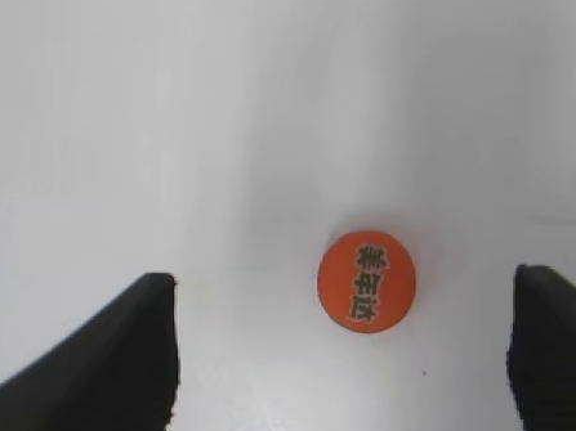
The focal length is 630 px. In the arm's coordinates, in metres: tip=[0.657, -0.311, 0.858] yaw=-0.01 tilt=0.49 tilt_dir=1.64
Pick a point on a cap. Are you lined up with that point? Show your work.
Cap: at (369, 279)
Going straight down, the gripper lands at: (350, 294)
Error right in the picture ≈ 0.005 m
Error up in the picture ≈ 0.004 m
Picture right, in the arm's axes = (cos(yaw), sin(yaw)) = (cos(-0.01), sin(-0.01)) = (1.000, -0.010)
Picture up, in the arm's axes = (-sin(yaw), cos(yaw)) = (0.010, 1.000)
Move = error right · picture right + error up · picture up = 0.005 · (1.000, -0.010) + 0.004 · (0.010, 1.000) = (0.005, 0.004) m
New position = tip + move = (0.657, -0.311) + (0.005, 0.004) = (0.662, -0.307) m
Length of the move = √(0.005² + 0.004²) = 0.006 m
Lined up (within 0.02 m)? 0.006 < 0.02, so yes
